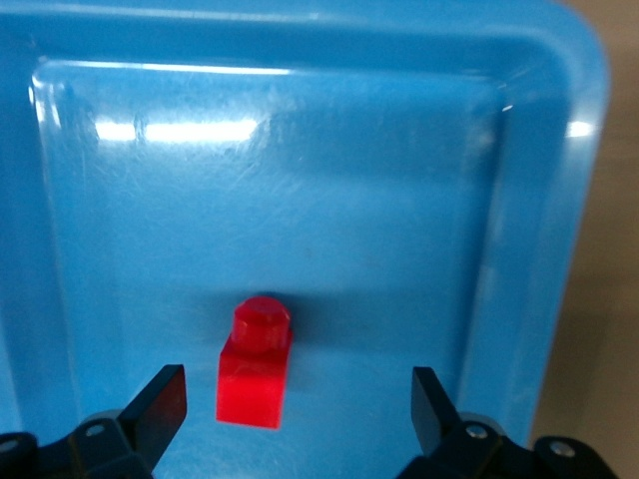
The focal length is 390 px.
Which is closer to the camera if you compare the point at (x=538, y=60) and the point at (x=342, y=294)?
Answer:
The point at (x=538, y=60).
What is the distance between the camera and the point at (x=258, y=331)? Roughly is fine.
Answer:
18 cm.
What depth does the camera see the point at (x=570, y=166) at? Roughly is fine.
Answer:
15 cm.
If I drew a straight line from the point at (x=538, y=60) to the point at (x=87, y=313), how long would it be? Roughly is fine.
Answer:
24 cm.
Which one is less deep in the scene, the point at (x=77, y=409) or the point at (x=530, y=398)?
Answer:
The point at (x=530, y=398).
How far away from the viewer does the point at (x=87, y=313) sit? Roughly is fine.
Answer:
20 cm.
